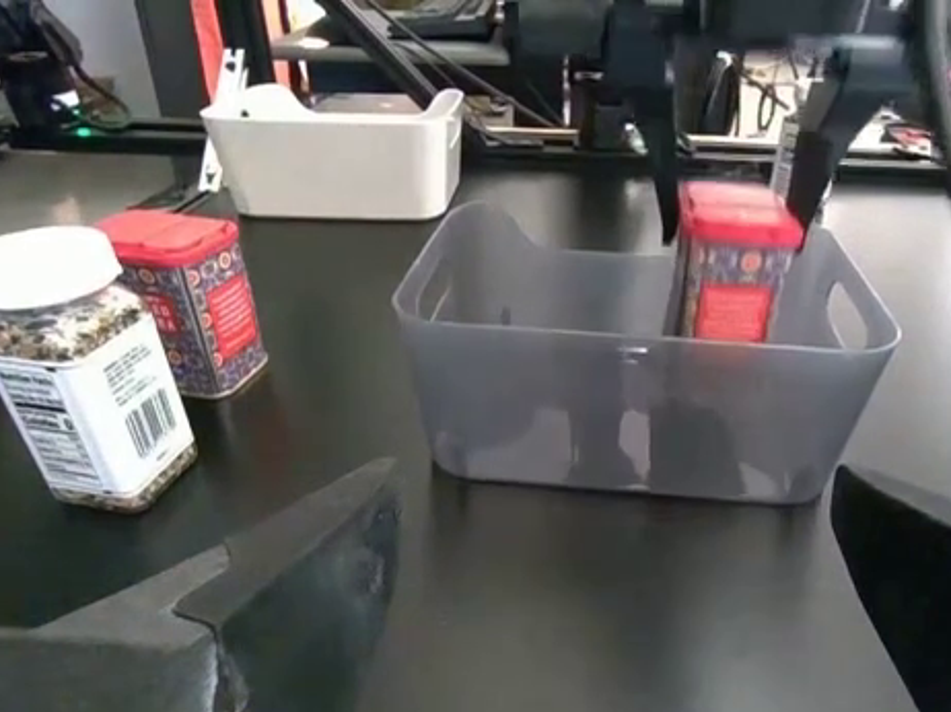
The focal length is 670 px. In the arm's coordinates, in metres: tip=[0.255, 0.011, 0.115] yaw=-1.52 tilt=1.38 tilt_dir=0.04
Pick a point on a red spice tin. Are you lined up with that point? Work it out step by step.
Red spice tin: pixel (735, 262)
Going straight down, the gripper lands: below the image
Gap right in the image ~ 0.063 m
Gap up in the image ~ 0.182 m
Image right, in the arm's axes = (cos(yaw), sin(yaw)) = (cos(-1.52), sin(-1.52)) = (0.051, -0.999)
Image up, in the arm's axes = (-sin(yaw), cos(yaw)) = (0.999, 0.051)
Move = gap right * image right + gap up * image up = 0.063 * (0.051, -0.999) + 0.182 * (0.999, 0.051) = (0.185, -0.054) m
Target = tip + move = (0.255, 0.011) + (0.185, -0.054) = (0.440, -0.043) m
Distance to move = sqrt(0.185**2 + (-0.054)**2) = 0.193 m
Lined up (within 0.02 m)? 0.193 >= 0.02, so no
